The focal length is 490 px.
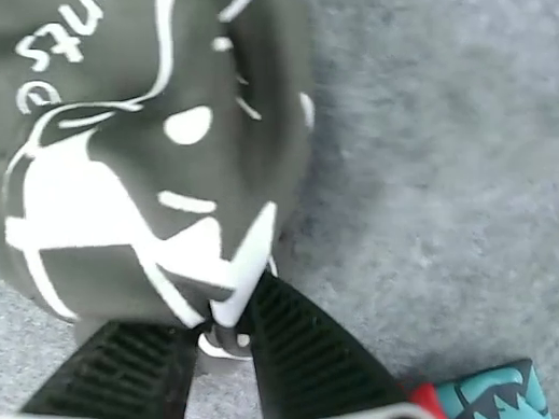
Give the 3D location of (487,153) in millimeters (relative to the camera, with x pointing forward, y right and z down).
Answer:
(196, 81, -22)

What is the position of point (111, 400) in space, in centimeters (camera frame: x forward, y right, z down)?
(8.3, -2.9, 3.3)

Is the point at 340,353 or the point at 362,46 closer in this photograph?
the point at 340,353

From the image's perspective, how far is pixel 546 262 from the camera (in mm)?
217

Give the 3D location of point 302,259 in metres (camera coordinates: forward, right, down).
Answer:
(0.217, 0.010, 0.022)

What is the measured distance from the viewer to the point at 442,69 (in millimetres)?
183

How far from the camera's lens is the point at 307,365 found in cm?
9.5

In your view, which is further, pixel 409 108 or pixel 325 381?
pixel 409 108

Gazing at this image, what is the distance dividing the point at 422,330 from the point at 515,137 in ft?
0.316

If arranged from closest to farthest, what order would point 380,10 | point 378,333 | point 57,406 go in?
point 57,406, point 380,10, point 378,333

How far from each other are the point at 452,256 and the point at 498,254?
19mm

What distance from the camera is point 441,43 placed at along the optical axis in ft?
0.587

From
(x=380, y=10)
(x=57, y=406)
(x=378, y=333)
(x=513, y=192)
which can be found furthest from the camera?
(x=378, y=333)

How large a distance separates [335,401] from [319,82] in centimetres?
12.8

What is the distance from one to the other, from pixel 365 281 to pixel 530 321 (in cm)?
7.9

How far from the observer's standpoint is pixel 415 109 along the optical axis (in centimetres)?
18.9

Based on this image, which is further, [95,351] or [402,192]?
[402,192]

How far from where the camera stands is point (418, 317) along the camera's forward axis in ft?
0.756

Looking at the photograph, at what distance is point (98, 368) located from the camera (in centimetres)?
9.0

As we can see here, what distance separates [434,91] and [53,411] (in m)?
0.163

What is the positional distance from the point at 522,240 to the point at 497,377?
0.230ft

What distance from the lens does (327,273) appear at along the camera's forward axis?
22.1 centimetres

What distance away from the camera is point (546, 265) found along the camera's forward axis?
0.713 ft
